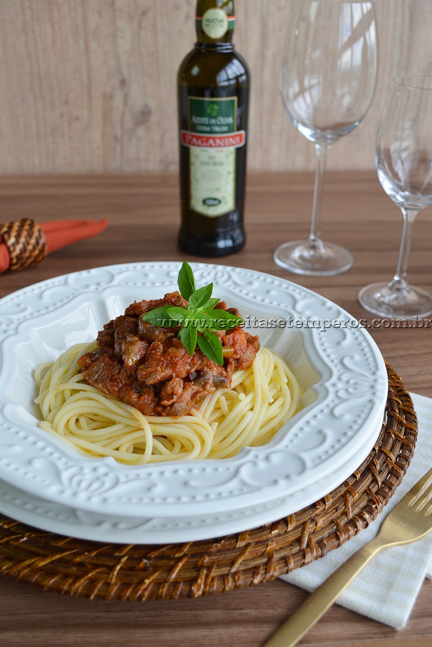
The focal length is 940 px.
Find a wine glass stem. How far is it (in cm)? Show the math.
Position in the image: (317, 196)
Endpoints: (314, 248), (321, 143)
Size in pixels = sqrt((321 - 314)^2 + (248 - 143)^2) = 105 px
Real size: about 9.6 cm
Distance = focal length * real size / size in pixels = 940 * 9.6 / 105 = 85.9 cm
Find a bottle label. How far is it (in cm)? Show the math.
Position in the image: (212, 153)
Endpoints: (212, 99), (212, 217)
Size in pixels = 217 - 99 = 118 px
Real size: about 10.0 cm
Distance = focal length * real size / size in pixels = 940 * 10.0 / 118 = 79.7 cm
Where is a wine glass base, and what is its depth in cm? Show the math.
Position in the image: (313, 258)
Endpoints: (273, 255), (352, 261)
Size in pixels = sqrt((352 - 273)^2 + (261 - 255)^2) = 79 px
Real size: about 7.2 cm
Distance = focal length * real size / size in pixels = 940 * 7.2 / 79 = 85.7 cm
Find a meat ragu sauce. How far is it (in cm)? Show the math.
Position in the image: (162, 362)
Endpoints: (77, 363), (252, 360)
Size in pixels = sqrt((252 - 77)^2 + (363 - 360)^2) = 175 px
Real size: about 11.3 cm
Distance = focal length * real size / size in pixels = 940 * 11.3 / 175 = 60.7 cm
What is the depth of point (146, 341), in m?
0.61
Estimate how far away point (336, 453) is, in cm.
52.9
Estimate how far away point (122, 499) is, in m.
0.50
